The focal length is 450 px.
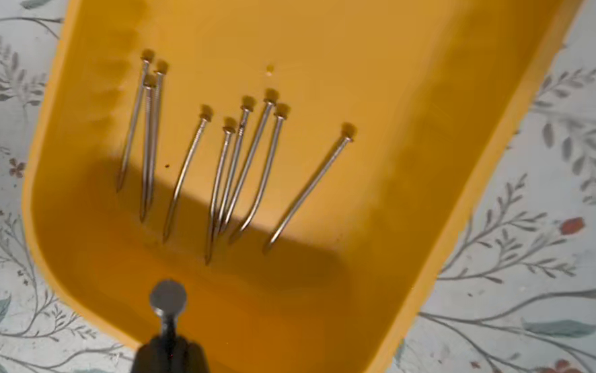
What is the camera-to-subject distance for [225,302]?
247 mm

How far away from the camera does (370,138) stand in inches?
9.15

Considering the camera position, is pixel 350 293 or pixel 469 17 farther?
pixel 350 293

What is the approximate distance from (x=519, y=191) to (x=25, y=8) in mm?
267

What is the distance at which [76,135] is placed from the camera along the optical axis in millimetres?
195

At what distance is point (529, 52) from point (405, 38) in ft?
0.206

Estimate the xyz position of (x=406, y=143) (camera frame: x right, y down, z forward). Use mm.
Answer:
(47, -20, 230)

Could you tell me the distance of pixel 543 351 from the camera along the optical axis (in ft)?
0.858

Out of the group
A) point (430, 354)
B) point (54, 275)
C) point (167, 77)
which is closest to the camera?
point (54, 275)

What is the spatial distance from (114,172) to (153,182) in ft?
0.076

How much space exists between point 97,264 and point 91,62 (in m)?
0.096

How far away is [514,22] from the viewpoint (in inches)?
7.25

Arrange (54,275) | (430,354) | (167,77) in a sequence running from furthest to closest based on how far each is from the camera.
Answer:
1. (430,354)
2. (167,77)
3. (54,275)

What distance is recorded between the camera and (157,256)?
0.251m

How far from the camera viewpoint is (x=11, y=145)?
0.244 meters

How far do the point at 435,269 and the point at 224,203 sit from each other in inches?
4.10

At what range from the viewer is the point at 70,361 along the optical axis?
28.2 cm

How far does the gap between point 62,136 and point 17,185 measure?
97 millimetres

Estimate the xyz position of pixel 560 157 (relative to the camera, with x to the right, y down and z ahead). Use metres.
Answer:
(0.109, -0.015, 0.235)

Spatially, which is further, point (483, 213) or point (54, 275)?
point (483, 213)

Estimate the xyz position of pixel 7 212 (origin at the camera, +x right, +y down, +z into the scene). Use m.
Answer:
(-0.182, 0.018, 0.256)

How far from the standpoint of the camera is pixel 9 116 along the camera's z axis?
0.239 meters

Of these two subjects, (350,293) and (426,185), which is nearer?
(426,185)
